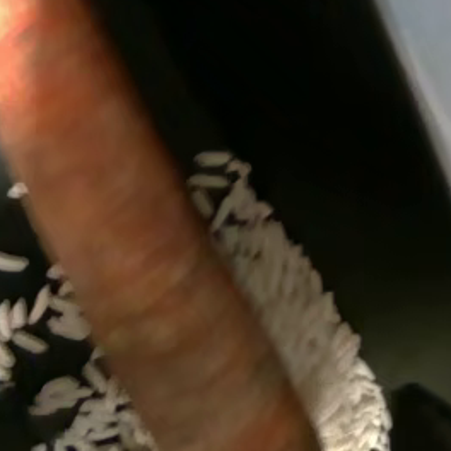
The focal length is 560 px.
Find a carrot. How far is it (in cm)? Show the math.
Position in the image: (178, 333)
Opposite edges: (52, 249), (180, 180)
Size in the image = √((180 - 52)² + (249 - 180)²) = 145 px
Real size ≈ 2.1 cm
Distance from the camera = focal length · real size / size in the image = 560 · 2.1 / 145 = 8.1 cm
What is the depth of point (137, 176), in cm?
7.6
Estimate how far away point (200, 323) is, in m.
0.08
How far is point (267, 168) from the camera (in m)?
0.10
